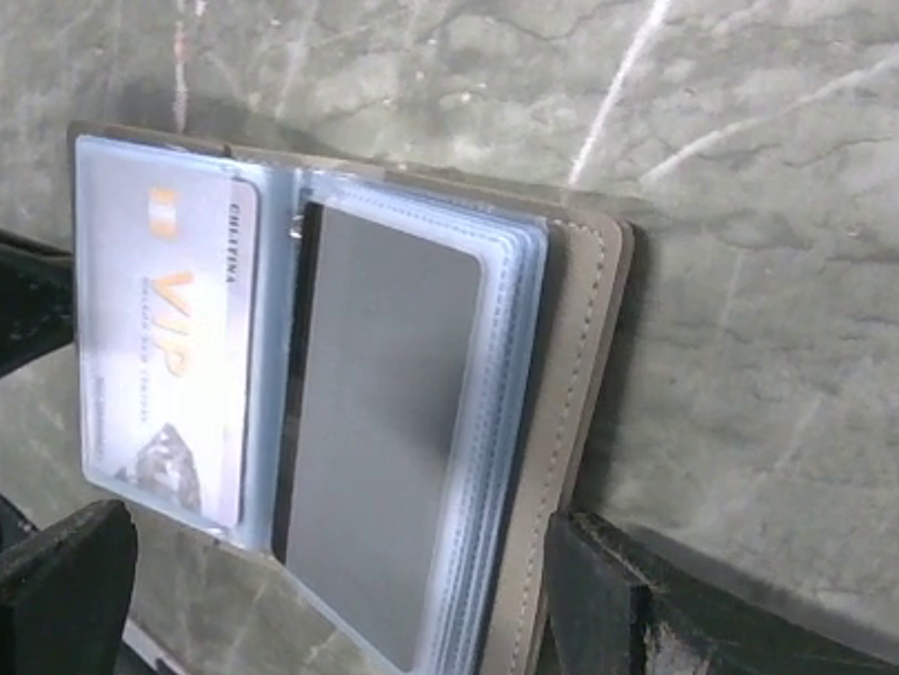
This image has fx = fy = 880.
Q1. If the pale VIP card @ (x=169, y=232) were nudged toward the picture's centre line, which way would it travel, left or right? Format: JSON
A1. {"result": "right"}

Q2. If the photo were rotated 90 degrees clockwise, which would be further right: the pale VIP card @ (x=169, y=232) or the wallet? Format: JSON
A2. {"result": "the pale VIP card"}

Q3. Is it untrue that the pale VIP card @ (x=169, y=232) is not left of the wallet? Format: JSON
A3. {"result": "yes"}

